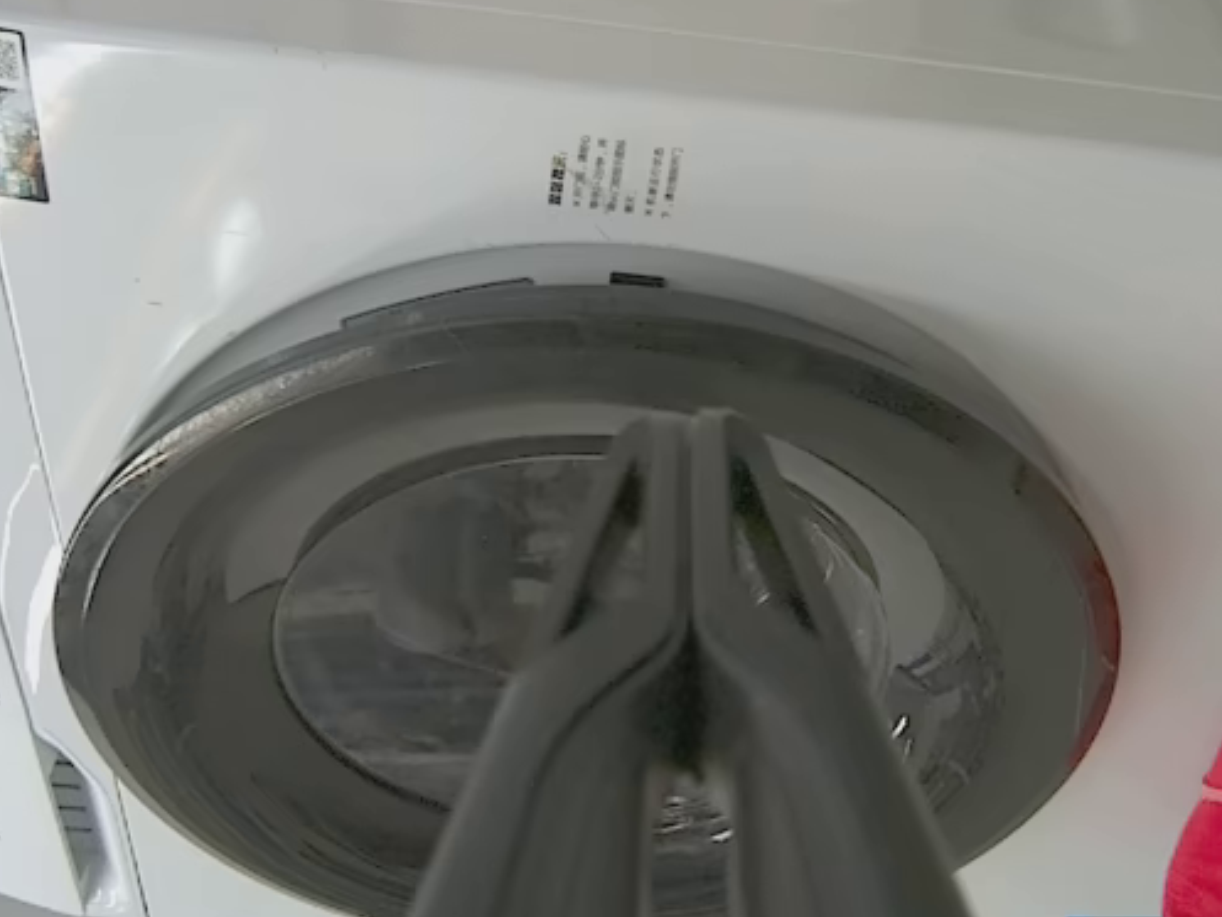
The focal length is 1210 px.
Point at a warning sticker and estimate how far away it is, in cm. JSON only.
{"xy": [613, 178], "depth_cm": 42.7}
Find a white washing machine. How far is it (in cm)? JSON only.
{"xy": [318, 116], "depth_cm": 41.3}
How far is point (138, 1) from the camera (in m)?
0.410
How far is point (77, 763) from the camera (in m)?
0.648
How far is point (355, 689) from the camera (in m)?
0.617
